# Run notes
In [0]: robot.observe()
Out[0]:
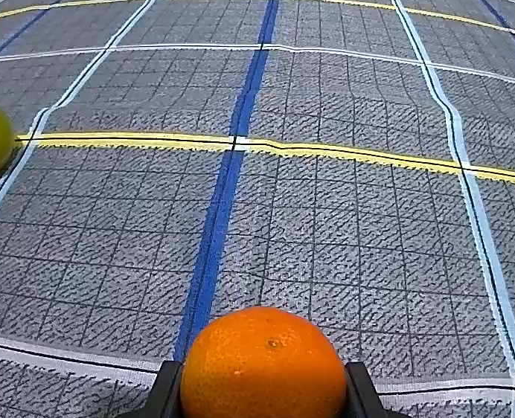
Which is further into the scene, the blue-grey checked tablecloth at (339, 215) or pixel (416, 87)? Pixel (416, 87)
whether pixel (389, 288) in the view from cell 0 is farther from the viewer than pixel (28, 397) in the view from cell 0 Yep
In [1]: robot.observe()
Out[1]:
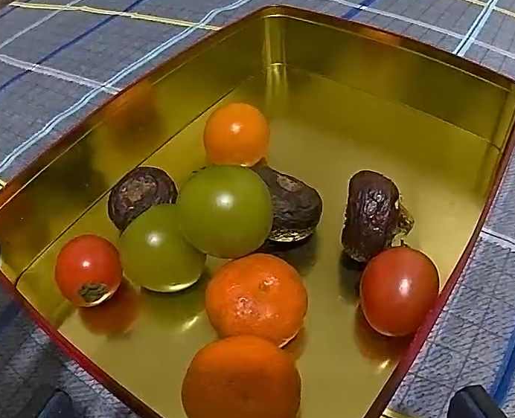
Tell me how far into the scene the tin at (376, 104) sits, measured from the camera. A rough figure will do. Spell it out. Twenty-eight centimetres
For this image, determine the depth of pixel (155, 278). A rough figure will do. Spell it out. Eighteen centimetres
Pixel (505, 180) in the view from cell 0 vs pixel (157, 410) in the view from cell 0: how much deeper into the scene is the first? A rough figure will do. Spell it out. Ten centimetres
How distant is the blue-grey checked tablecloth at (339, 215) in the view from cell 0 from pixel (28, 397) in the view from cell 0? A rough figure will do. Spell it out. Thirteen centimetres
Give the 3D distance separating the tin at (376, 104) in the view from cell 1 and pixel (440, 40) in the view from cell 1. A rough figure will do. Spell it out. Thirteen centimetres
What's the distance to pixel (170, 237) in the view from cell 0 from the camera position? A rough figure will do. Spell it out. Sixteen centimetres
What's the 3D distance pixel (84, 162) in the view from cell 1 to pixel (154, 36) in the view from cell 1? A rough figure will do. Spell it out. Twenty centimetres
